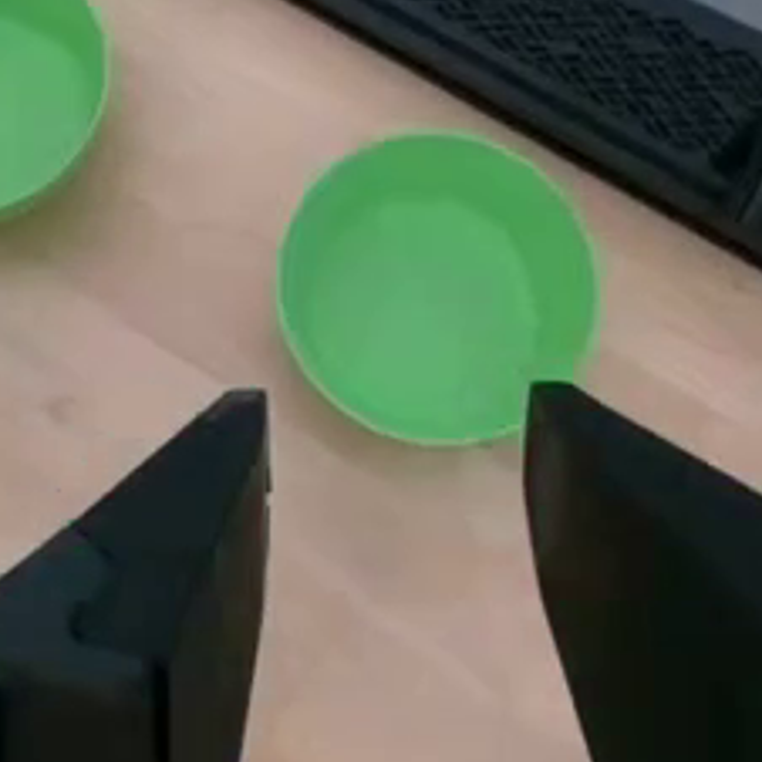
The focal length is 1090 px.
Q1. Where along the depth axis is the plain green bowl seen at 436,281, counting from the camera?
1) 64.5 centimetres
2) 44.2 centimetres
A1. 2)

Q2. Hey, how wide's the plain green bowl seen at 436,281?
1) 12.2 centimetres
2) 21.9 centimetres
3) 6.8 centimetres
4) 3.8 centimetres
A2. 1)

